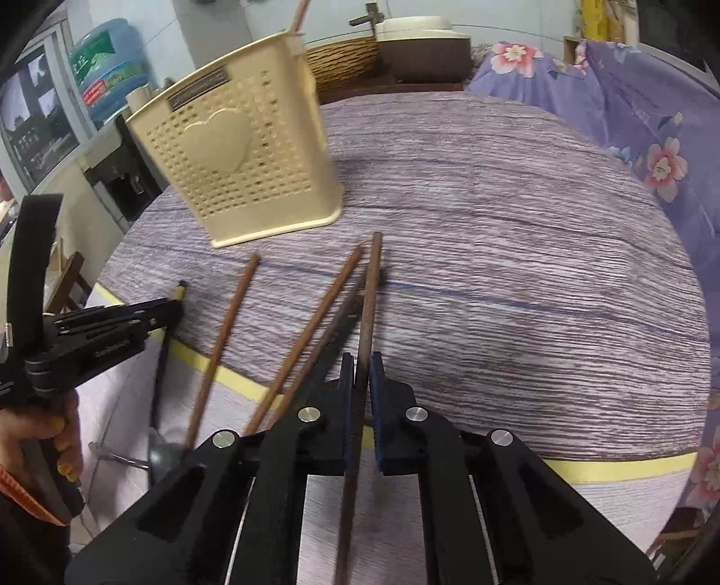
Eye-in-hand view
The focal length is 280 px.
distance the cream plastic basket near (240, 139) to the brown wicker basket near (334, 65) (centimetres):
64.1
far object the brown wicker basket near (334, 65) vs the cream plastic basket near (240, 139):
brown wicker basket
